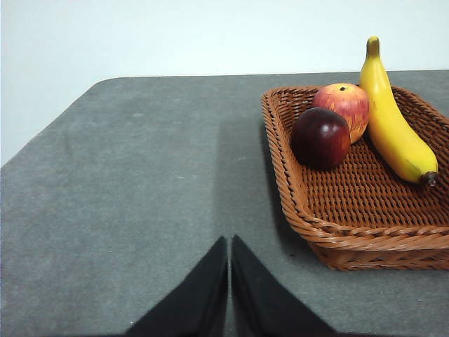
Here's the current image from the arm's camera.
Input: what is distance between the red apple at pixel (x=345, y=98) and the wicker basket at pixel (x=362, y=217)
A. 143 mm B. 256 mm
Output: A
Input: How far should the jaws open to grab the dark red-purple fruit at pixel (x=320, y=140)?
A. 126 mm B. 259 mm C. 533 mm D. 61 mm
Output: D
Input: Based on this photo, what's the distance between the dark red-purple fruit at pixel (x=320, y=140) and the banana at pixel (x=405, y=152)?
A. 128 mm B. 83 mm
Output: B
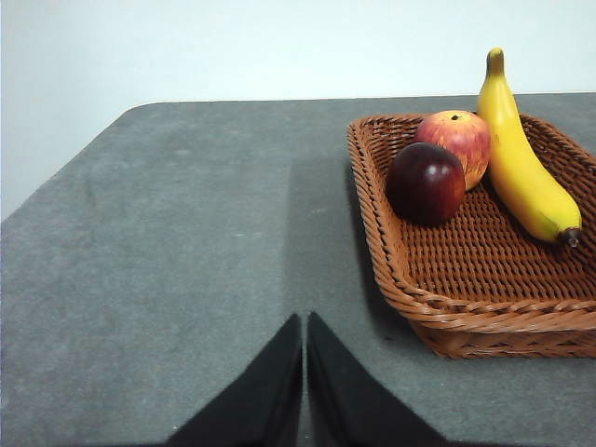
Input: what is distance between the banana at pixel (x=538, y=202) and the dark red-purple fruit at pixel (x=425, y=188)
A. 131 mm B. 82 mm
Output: B
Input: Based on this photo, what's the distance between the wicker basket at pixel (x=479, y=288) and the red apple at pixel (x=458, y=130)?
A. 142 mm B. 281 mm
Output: A
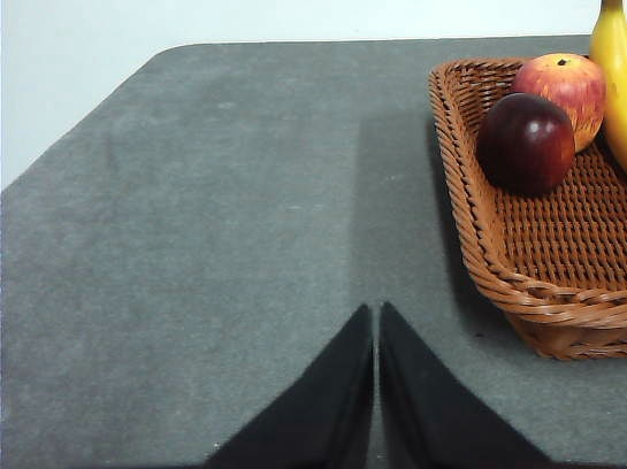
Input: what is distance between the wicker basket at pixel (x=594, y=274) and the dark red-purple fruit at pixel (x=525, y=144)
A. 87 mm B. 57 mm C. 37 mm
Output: A
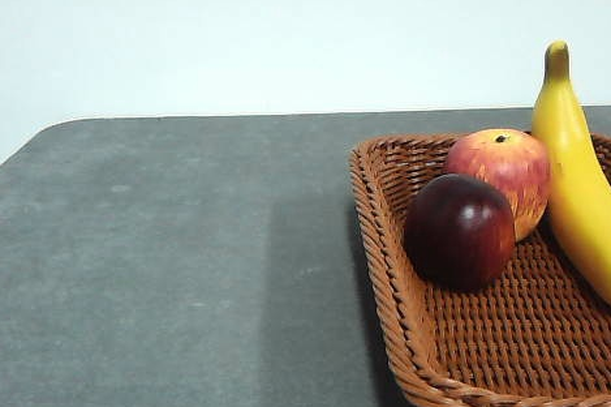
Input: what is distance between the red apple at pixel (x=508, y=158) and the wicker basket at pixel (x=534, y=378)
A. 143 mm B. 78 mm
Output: A
